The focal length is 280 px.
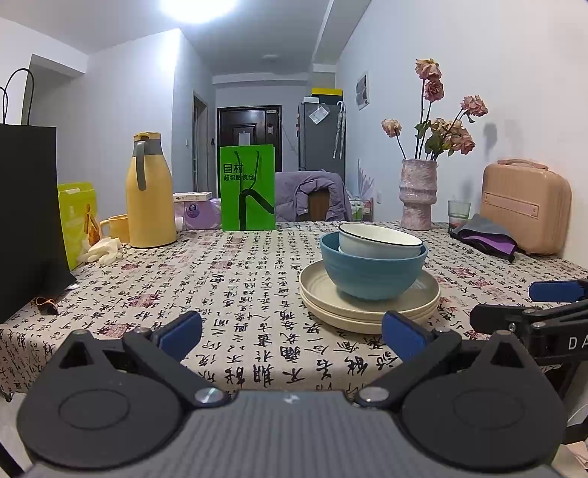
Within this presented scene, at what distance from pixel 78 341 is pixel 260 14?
11.517 ft

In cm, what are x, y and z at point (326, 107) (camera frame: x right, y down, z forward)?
(41.0, -164.7, 326.5)

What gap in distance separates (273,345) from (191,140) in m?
3.832

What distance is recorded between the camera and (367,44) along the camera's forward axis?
218.0cm

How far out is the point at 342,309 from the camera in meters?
0.304

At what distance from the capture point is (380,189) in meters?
2.246

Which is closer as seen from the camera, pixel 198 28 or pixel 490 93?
pixel 490 93

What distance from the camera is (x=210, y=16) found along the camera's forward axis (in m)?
2.357

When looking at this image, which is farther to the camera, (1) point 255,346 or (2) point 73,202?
(2) point 73,202

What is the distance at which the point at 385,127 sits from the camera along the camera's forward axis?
0.903m

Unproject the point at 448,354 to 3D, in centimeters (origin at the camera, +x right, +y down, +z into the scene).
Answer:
(4.9, 3.6, 7.4)

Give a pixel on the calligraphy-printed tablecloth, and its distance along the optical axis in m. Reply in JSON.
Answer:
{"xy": [234, 279], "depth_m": 0.501}

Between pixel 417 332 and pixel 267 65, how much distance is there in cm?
498.8

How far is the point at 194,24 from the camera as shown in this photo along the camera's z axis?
248.5 centimetres

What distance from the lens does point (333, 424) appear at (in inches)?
1.93

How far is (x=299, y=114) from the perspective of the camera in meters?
3.343

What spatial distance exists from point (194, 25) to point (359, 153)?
2.521 m

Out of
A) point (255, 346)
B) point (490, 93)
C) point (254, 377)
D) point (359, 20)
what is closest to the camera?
point (254, 377)
